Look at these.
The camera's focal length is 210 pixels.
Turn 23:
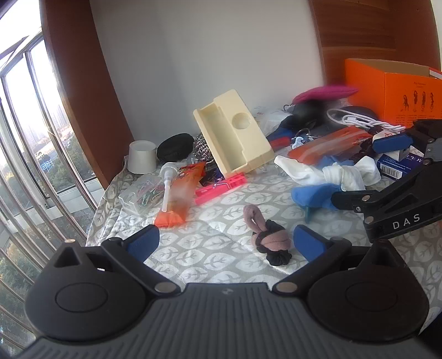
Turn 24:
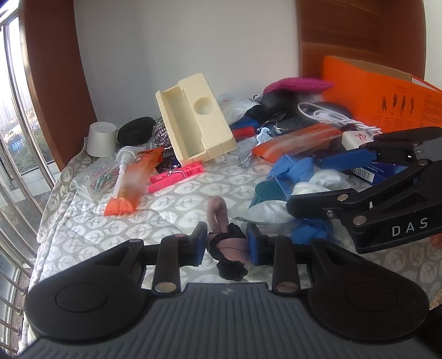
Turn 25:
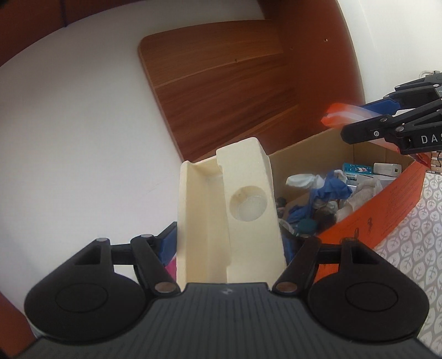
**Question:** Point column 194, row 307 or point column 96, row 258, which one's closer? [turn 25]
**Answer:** Point column 194, row 307

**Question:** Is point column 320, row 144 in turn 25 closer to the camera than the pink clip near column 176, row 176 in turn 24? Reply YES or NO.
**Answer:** NO

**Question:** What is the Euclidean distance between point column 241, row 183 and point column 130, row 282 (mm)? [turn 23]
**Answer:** Approx. 183 mm

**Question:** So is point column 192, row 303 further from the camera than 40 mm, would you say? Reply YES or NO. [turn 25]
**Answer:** YES

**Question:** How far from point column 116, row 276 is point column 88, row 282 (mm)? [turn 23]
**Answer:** Approx. 12 mm

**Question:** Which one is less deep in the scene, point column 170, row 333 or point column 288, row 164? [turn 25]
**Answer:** Point column 170, row 333

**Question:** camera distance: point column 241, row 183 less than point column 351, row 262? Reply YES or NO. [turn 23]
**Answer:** NO

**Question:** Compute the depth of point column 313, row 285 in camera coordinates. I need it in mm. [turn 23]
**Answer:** Approx. 60 mm

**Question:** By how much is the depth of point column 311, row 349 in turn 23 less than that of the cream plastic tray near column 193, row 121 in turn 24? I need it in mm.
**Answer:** 171 mm

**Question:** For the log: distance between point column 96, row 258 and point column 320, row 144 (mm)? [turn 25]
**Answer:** Approx. 306 mm

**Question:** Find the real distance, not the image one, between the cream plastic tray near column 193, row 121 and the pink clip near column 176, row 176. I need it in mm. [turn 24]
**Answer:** Approx. 60 mm

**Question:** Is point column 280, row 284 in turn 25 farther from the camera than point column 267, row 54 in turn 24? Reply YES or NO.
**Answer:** NO

